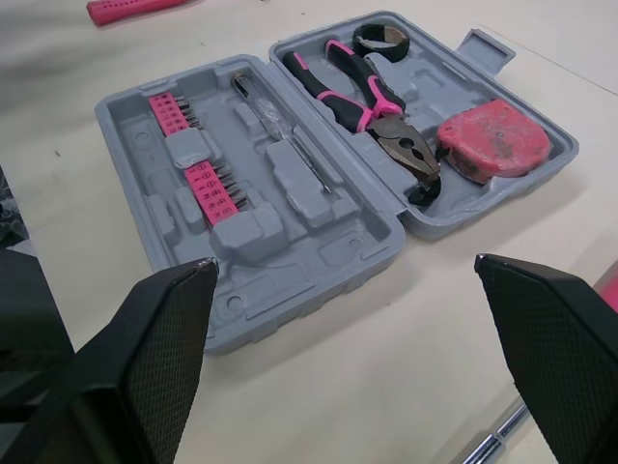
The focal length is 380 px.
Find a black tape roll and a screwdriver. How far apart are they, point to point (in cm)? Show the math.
Black tape roll: at (387, 41), depth: about 31.6 cm
Screwdriver: at (275, 125), depth: about 25.1 cm
Difference in the image plane: about 12.5 cm
Depth difference = 31.6 - 25.1 = 6.5 cm
Straight-line distance = sqrt(difference in the image plane^2 + depth difference^2) = sqrt(12.5^2 + 6.5^2) = 14.1 cm
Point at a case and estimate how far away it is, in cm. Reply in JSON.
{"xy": [299, 246], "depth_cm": 20.1}
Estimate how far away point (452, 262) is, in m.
0.200
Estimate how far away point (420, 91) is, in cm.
27.1
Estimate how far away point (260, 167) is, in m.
0.234
